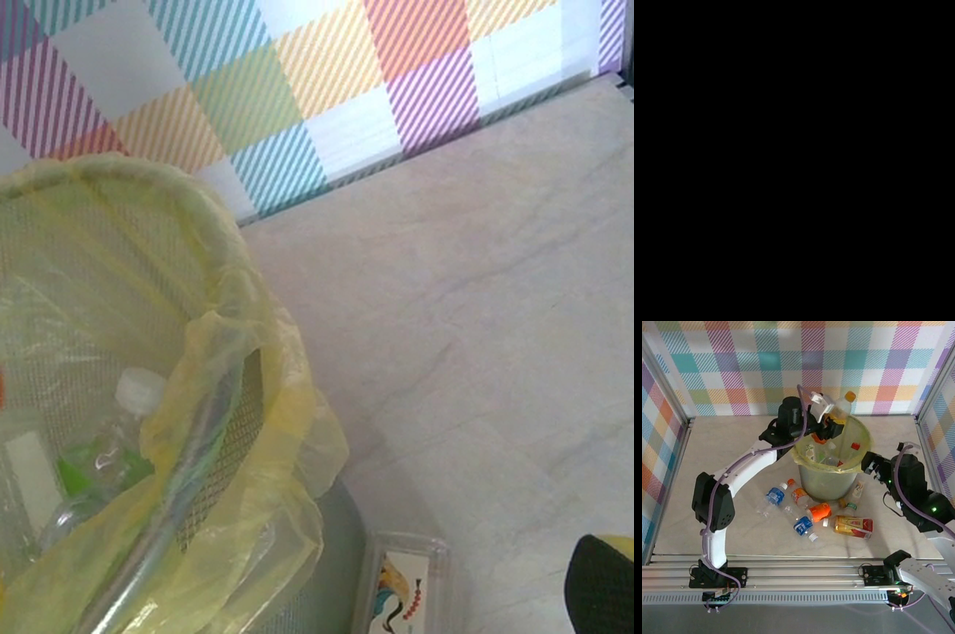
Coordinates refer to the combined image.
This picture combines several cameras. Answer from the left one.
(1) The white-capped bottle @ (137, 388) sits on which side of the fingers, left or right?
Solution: Left
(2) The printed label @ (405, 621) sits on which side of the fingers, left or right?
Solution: Right
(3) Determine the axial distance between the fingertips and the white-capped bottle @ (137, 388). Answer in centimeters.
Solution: 24.5 centimeters
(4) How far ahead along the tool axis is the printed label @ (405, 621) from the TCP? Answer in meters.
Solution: 0.150 meters
